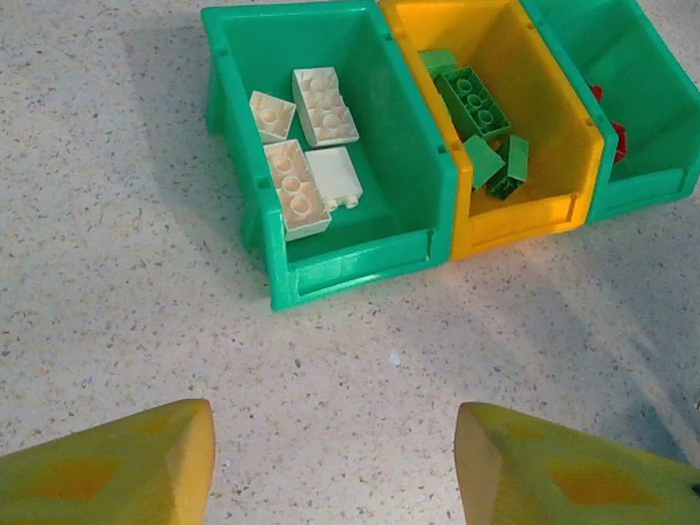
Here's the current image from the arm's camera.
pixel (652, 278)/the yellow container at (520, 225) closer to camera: the yellow container at (520, 225)
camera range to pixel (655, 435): 371 millimeters
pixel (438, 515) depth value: 309 millimeters
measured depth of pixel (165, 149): 345 millimeters
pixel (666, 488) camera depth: 64 millimeters
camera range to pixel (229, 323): 314 millimeters
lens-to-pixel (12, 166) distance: 310 millimeters
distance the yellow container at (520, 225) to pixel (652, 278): 150 millimeters
